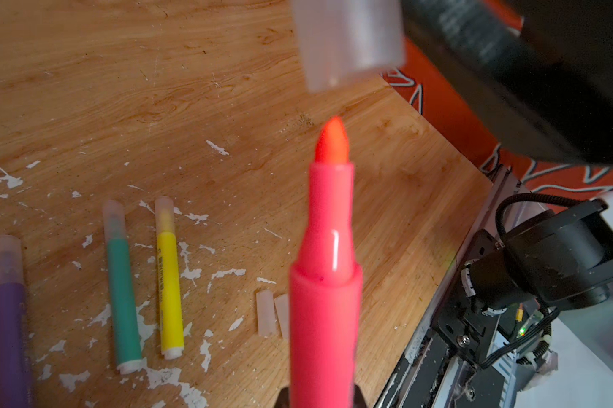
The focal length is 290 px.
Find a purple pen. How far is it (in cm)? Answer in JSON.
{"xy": [15, 390], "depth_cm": 17.4}
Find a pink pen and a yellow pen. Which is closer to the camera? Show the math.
Pink pen: pixel (325, 271), depth ≈ 5.2 cm
Yellow pen: pixel (164, 208), depth ≈ 26.0 cm
Depths: 5.2 < 26.0
Closer to the camera: pink pen
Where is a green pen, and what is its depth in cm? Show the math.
Location: (122, 296)
Edges: (112, 200), (130, 372)
Span in the image = √((130 - 112)² + (372 - 200)²) = 173 px
True span ≈ 13.5 cm
Distance = focal length × true span / span in the image = 290 × 13.5 / 173 = 22.6 cm
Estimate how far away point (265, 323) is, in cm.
25.4
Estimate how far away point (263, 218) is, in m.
0.307
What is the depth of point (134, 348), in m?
0.205
